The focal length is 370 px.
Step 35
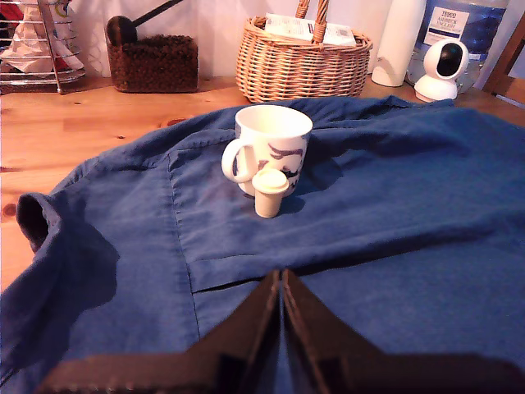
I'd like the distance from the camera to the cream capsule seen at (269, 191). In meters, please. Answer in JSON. {"value_m": 0.355}
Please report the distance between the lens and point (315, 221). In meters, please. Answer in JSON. {"value_m": 0.378}
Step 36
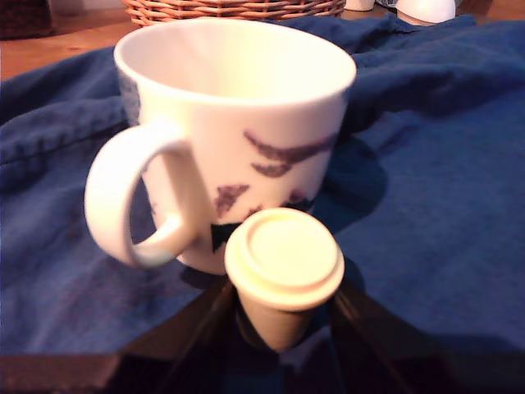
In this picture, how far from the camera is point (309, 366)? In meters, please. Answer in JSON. {"value_m": 0.123}
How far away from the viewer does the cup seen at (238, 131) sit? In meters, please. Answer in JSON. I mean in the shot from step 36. {"value_m": 0.104}
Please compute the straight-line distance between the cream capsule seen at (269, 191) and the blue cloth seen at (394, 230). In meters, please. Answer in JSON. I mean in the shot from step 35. {"value_m": 0.123}
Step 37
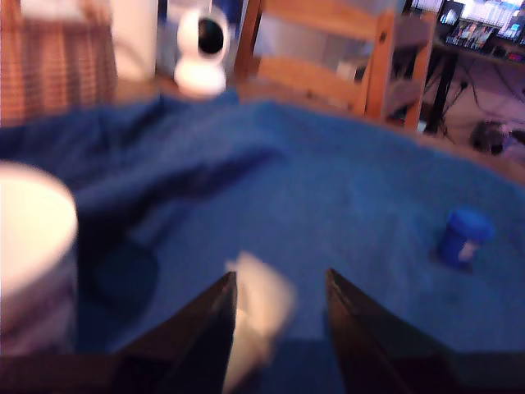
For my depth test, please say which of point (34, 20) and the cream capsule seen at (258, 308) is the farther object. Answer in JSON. {"value": "point (34, 20)"}
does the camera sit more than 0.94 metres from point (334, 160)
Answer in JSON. {"value": false}
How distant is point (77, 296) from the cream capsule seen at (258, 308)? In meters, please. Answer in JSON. {"value_m": 0.103}
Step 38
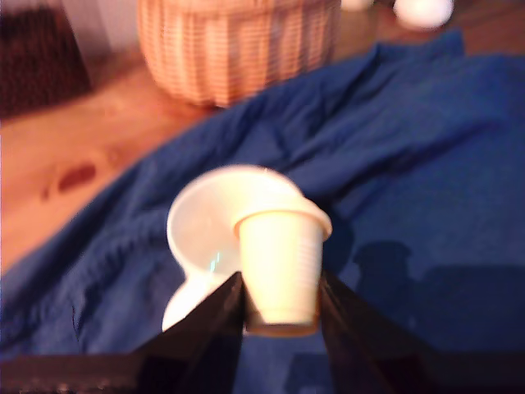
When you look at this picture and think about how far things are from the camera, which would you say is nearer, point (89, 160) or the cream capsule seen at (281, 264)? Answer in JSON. {"value": "cream capsule seen at (281, 264)"}
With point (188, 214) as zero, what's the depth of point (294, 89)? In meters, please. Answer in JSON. {"value_m": 0.143}
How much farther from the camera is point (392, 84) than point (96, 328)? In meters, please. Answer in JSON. {"value_m": 0.151}
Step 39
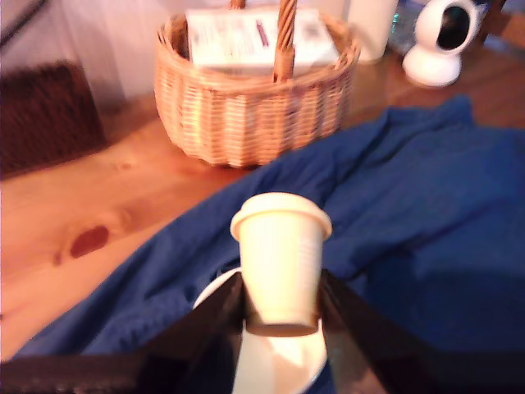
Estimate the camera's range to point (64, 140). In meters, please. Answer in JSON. {"value_m": 0.404}
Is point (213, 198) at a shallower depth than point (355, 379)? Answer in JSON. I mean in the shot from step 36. {"value": false}
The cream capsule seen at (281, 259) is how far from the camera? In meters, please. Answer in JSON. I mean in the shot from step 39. {"value_m": 0.112}
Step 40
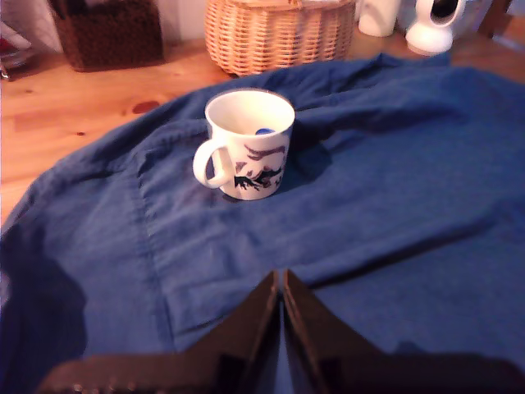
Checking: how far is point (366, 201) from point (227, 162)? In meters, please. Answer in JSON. {"value_m": 0.145}
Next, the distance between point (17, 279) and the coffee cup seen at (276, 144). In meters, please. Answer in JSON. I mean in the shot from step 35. {"value_m": 0.238}
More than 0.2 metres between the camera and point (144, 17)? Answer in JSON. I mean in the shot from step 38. {"value": true}
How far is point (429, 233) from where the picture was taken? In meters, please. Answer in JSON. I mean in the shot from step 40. {"value_m": 0.319}
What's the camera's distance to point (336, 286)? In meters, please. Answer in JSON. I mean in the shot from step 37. {"value_m": 0.112}
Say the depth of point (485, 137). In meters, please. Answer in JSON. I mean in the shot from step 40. {"value_m": 0.466}
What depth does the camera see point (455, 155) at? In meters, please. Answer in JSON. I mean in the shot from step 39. {"value_m": 0.370}
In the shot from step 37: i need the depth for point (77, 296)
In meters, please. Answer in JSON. {"value_m": 0.210}
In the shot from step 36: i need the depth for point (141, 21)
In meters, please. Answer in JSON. {"value_m": 0.333}
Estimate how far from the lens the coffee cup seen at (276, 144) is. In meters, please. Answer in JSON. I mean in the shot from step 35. {"value_m": 0.367}
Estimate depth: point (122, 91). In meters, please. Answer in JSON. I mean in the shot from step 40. {"value_m": 0.519}
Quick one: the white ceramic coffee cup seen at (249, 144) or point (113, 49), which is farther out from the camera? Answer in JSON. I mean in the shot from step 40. {"value": "point (113, 49)"}
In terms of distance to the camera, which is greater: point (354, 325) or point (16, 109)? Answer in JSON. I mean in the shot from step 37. {"value": "point (16, 109)"}
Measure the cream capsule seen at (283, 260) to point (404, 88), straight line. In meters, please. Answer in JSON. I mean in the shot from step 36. {"value_m": 0.165}
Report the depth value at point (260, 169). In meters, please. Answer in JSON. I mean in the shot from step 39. {"value_m": 0.359}
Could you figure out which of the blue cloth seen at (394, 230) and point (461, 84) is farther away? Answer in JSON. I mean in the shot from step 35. {"value": "point (461, 84)"}
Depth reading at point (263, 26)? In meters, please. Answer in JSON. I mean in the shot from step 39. {"value_m": 0.388}
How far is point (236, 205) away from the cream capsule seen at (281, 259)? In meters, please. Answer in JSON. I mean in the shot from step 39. {"value_m": 0.227}
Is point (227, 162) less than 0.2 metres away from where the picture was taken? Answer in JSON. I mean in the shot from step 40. {"value": false}
